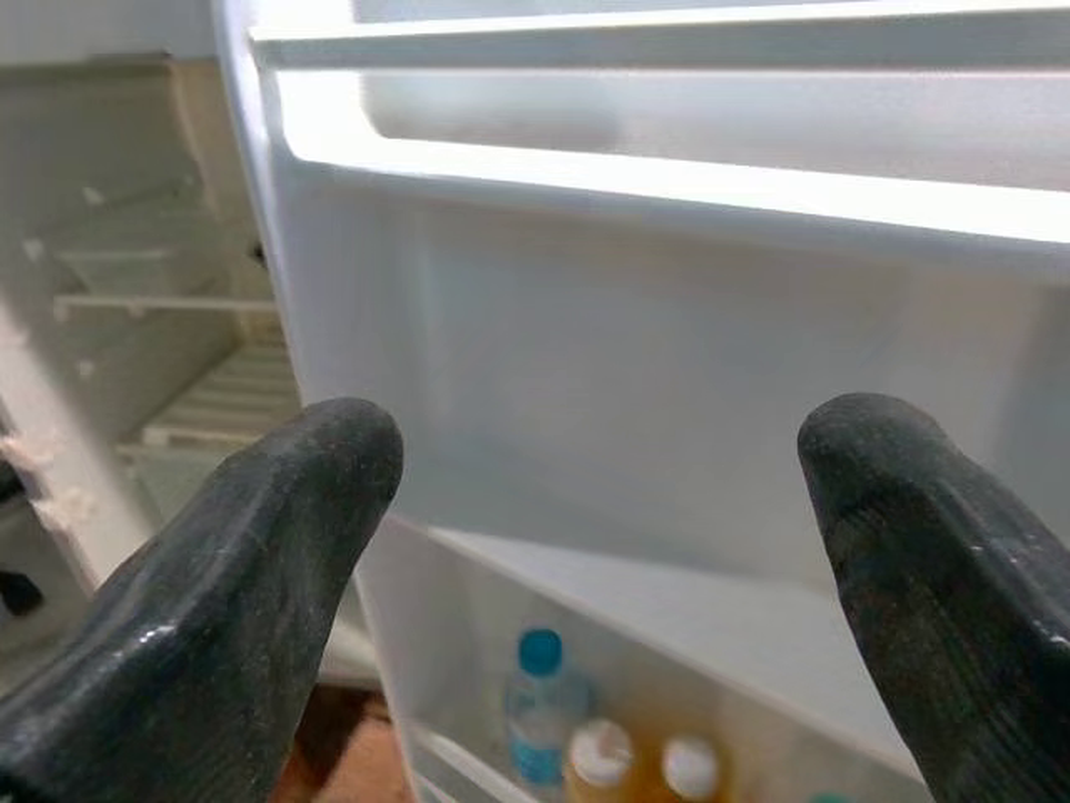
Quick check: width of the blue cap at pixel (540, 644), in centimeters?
~3 centimeters.
